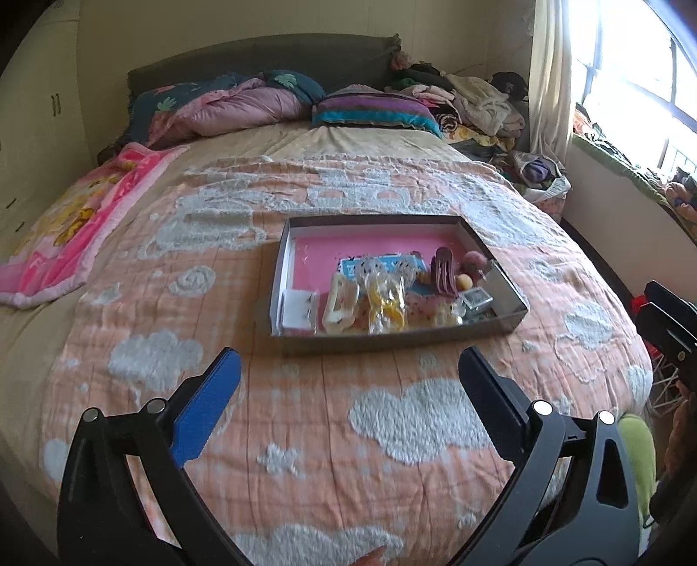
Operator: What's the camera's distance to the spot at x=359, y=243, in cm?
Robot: ~42.4 cm.
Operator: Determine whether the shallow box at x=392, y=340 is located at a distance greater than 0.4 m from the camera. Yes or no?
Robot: No.
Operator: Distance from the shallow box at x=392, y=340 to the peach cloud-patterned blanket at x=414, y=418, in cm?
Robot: ~8.4 cm.
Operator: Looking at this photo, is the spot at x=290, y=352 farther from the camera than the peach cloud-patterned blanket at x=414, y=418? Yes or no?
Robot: Yes.
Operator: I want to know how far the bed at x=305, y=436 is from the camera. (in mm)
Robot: ~213 mm.
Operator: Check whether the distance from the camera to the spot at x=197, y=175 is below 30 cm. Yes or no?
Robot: No.
